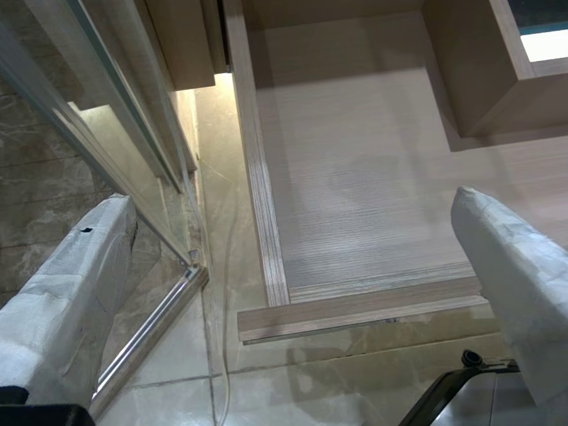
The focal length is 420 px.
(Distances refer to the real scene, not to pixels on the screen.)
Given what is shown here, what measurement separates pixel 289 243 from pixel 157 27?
277 mm

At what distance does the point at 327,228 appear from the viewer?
19.01 inches

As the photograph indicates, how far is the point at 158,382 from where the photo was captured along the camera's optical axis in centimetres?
62.6

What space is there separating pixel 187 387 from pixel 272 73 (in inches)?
18.80

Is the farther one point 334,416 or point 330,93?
point 334,416

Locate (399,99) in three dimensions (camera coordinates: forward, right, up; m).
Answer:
(0.532, 0.144, 0.143)

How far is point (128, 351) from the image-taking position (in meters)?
0.616

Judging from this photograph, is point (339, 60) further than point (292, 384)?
No

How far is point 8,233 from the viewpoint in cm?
62.9

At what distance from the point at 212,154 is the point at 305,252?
1.238 ft

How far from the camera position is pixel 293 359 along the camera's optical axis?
649 mm

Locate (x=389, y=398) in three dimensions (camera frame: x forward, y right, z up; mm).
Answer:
(633, 160, -283)

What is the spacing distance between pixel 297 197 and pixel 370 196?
8.6 cm

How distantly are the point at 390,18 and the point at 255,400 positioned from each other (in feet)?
1.895

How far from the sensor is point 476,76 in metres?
0.475

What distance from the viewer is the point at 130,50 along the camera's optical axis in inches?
15.65

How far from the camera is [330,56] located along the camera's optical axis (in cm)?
54.2

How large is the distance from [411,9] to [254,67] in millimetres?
224

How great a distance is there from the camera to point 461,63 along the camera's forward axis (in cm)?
50.0

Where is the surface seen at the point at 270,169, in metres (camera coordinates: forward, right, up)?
(0.494, -0.017, 0.053)

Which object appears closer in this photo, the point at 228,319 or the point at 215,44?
the point at 215,44
